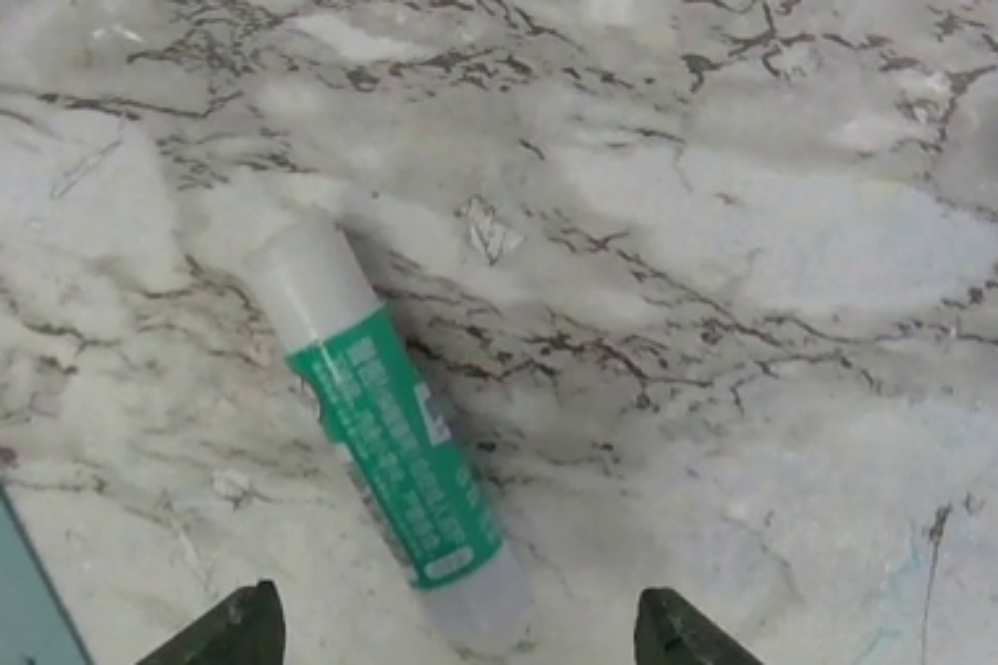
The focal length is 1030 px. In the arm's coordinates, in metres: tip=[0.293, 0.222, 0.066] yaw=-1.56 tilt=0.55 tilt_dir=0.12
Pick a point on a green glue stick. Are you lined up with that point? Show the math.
Green glue stick: at (396, 456)
Spot straight below the gripper: (474, 534)
Gap right in the image ≈ -0.013 m
Gap up in the image ≈ 0.014 m
Image right, in the arm's axes = (cos(yaw), sin(yaw)) = (cos(-1.56), sin(-1.56)) = (0.011, -1.000)
Image up, in the arm's axes = (-sin(yaw), cos(yaw)) = (1.000, 0.011)
Move = gap right × image right + gap up × image up = -0.013 × (0.011, -1.000) + 0.014 × (1.000, 0.011) = (0.014, 0.013) m
Target = tip + move = (0.293, 0.222) + (0.014, 0.013) = (0.307, 0.235) m
Length of the move = √(0.014² + 0.013²) = 0.019 m
Lined up (within 0.02 m)? 0.019 < 0.02, so yes
